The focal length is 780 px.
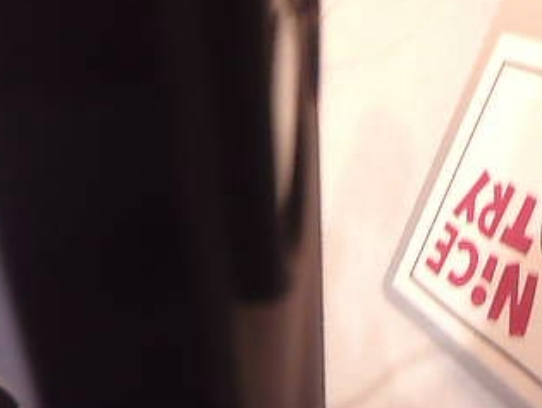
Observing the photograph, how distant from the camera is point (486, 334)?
0.706ft

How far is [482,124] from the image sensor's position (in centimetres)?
23.8

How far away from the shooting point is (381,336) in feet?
0.940

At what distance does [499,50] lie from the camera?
23.9 centimetres

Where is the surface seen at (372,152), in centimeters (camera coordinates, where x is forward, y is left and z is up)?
(32.5, -4.3, 2.2)

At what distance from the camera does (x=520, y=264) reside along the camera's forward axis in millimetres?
210

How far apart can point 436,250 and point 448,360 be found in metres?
0.037

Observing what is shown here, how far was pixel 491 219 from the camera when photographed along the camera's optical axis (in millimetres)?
224

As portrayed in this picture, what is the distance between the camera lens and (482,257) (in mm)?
224

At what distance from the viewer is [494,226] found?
0.222m

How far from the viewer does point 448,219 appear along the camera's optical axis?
0.242 m

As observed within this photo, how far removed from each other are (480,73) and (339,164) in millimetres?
109

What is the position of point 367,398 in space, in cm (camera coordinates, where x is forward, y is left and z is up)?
(28.4, -3.5, -7.0)

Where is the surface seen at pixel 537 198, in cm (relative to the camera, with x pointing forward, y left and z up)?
(21.0, -7.3, 0.1)
